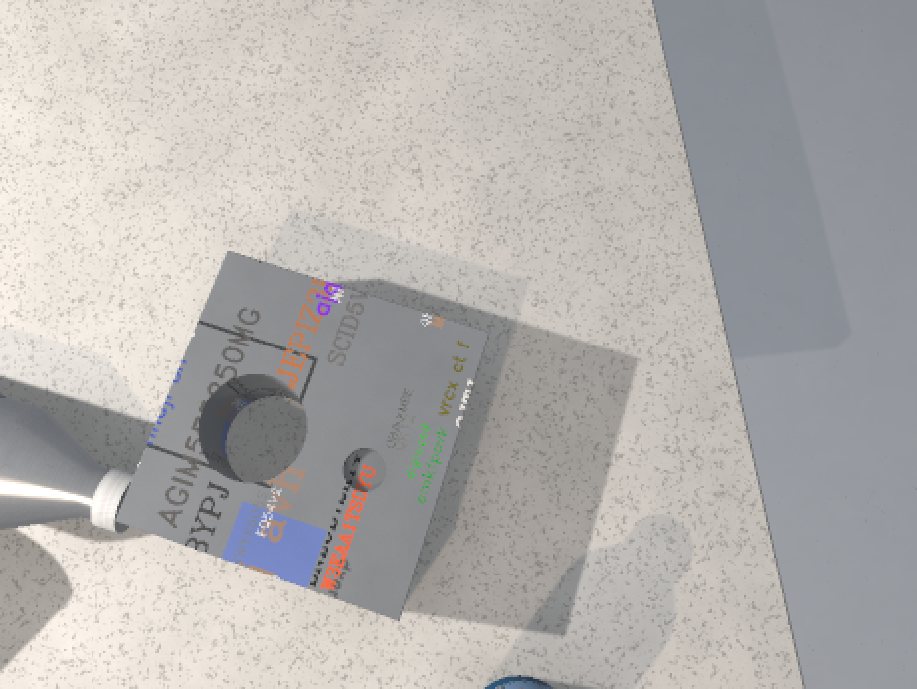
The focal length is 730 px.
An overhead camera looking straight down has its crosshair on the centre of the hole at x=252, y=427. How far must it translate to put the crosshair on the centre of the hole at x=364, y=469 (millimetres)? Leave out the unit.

58

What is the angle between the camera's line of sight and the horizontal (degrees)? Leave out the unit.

74

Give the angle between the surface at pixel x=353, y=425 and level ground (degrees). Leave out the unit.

0

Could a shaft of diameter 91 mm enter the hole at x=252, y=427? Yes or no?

no

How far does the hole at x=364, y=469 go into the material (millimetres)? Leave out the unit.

5

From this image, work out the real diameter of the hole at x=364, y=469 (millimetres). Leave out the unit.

21

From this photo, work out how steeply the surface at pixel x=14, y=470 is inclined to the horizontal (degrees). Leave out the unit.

26

